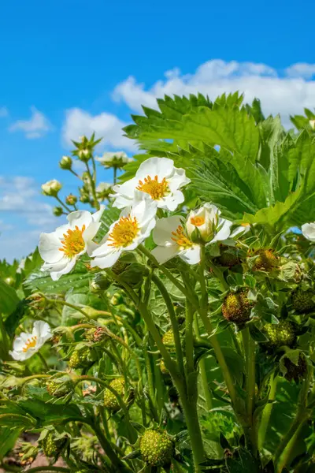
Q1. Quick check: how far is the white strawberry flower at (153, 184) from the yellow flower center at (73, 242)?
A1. 3.9 cm

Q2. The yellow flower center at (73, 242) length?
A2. 1.4 cm

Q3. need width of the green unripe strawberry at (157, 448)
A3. 1.5 cm

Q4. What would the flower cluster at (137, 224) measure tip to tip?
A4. 6.7 cm

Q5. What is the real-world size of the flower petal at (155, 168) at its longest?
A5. 1.6 cm

